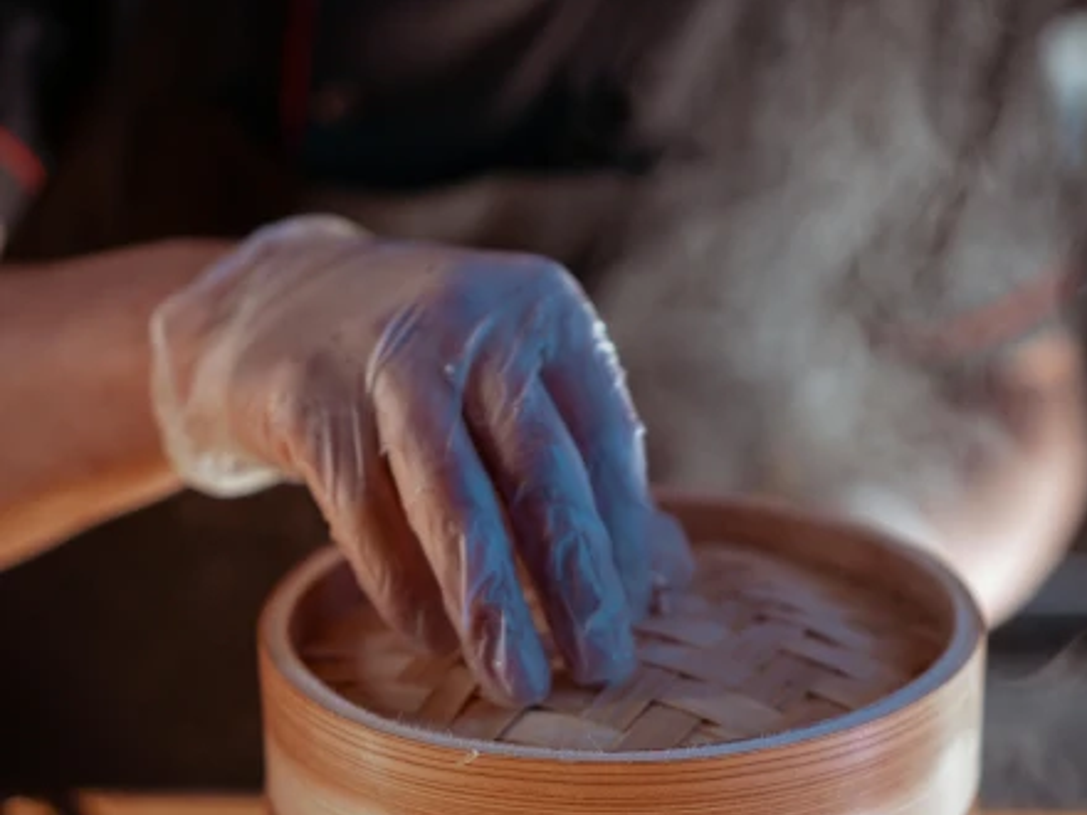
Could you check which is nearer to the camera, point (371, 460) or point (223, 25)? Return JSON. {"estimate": "point (371, 460)"}
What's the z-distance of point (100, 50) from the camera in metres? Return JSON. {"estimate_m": 1.090}
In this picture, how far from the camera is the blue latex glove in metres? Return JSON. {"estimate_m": 0.737}
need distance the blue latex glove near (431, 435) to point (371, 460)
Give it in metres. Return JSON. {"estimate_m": 0.026}
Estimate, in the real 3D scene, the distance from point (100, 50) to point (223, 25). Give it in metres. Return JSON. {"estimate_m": 0.049}
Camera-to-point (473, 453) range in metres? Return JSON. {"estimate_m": 0.743}
